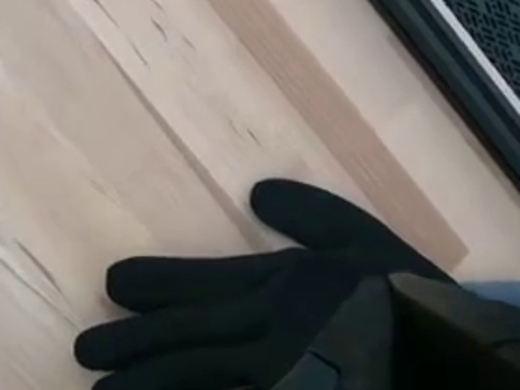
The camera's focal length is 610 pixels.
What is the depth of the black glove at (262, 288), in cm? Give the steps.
Physical size ≈ 15.5 cm
Opposite edges: (98, 380), (380, 223)
Apparent size = √((380 − 98)² + (380 − 223)²) = 323 px
Distance from the camera = focal length × physical size / apparent size = 610 × 15.5 / 323 = 29.3 cm
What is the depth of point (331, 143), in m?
0.329
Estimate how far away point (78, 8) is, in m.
0.295
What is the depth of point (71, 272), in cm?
27.2
